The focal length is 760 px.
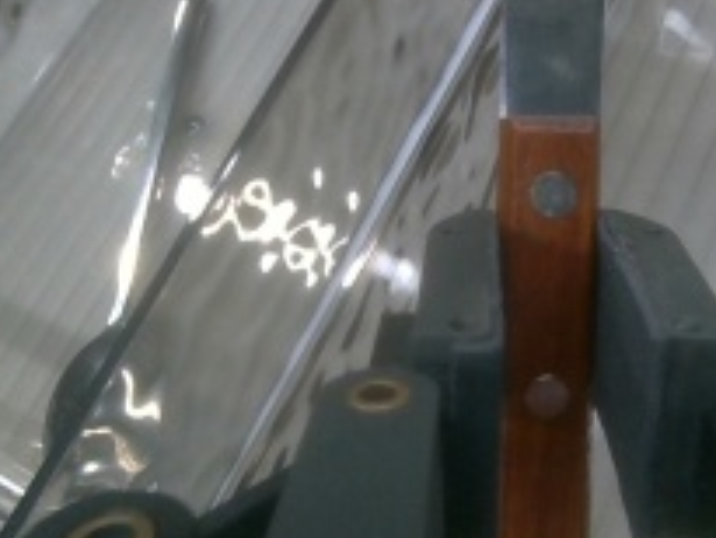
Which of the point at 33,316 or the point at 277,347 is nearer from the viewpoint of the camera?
the point at 277,347

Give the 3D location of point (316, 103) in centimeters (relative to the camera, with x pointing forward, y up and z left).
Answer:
(19.4, 4.2, 1.0)

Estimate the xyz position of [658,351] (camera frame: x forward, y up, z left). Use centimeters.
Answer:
(6.7, -0.8, -2.8)

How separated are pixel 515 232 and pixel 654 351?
0.072 feet

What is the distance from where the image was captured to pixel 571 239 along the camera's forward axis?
83mm

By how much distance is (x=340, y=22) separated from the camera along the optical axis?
190mm

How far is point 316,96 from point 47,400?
13.6cm

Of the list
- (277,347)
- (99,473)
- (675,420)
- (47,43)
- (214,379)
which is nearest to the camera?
(675,420)

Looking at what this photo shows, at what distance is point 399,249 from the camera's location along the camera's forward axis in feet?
0.540

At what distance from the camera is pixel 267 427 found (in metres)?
0.150

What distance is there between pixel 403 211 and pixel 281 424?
0.049 metres

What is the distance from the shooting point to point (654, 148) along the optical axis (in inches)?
8.80

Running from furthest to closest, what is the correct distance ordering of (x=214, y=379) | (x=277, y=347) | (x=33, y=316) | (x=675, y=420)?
1. (x=33, y=316)
2. (x=277, y=347)
3. (x=214, y=379)
4. (x=675, y=420)

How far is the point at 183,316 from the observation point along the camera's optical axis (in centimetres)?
18.1

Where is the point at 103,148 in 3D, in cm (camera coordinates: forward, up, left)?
(28.7, 4.4, 9.0)

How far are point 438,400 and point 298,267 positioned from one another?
0.496 feet

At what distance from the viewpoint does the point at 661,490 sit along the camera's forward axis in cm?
7.0

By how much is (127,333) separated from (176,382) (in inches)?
0.98

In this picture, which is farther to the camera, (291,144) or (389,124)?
(389,124)

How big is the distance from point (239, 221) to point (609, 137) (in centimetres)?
11.9

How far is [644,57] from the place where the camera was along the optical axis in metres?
0.235

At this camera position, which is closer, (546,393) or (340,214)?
(546,393)

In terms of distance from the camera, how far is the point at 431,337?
72 millimetres
